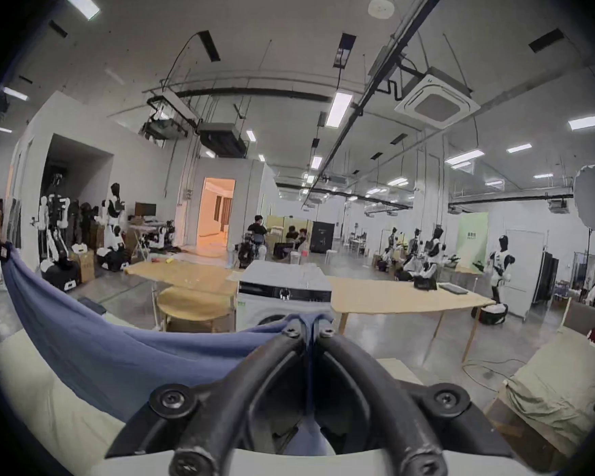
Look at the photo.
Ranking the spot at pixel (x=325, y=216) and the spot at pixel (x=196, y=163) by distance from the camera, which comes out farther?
spot at pixel (x=325, y=216)
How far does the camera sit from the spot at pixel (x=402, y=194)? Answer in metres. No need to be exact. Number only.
7.5
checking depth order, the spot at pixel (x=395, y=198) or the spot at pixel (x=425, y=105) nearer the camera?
spot at pixel (x=425, y=105)
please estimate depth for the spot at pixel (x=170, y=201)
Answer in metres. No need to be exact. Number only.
5.0
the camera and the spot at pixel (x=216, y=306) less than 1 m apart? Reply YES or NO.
NO.
